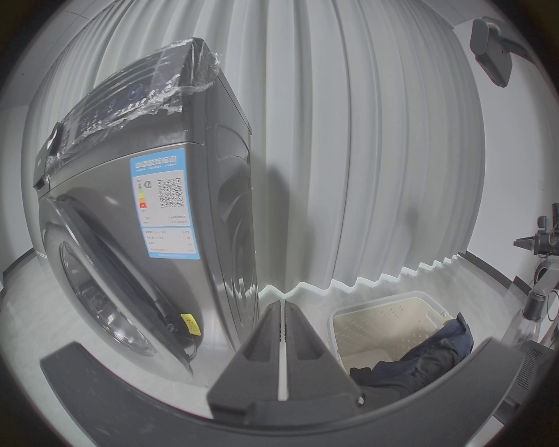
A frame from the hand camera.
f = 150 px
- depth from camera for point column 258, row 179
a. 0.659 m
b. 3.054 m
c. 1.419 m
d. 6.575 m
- a
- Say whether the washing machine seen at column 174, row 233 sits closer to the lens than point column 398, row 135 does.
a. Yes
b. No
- a
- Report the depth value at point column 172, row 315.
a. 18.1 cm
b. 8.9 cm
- a
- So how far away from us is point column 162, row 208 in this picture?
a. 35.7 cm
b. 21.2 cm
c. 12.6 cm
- c
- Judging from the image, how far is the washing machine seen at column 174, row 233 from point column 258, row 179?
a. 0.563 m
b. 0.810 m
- a
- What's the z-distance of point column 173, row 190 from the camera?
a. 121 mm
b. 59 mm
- a
